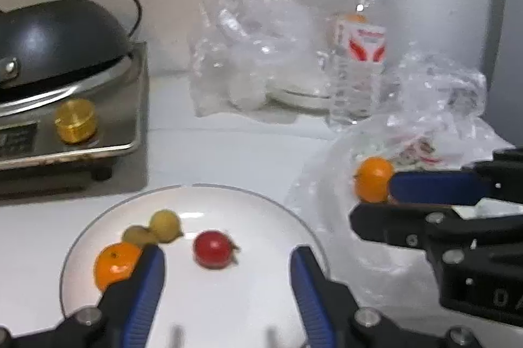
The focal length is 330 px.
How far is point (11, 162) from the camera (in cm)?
26.1
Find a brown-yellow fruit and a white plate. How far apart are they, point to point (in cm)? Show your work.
Brown-yellow fruit: at (166, 226), depth ≈ 24.9 cm
White plate: at (228, 326), depth ≈ 19.5 cm
Gap in the image plane ≈ 7.4 cm
Depth gap = 24.9 - 19.5 = 5.4 cm
Total distance = sqrt(gap in the image plane^2 + depth gap^2) = sqrt(7.4^2 + 5.4^2) = 9.2 cm
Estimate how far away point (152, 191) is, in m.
0.27
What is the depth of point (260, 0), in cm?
36.5
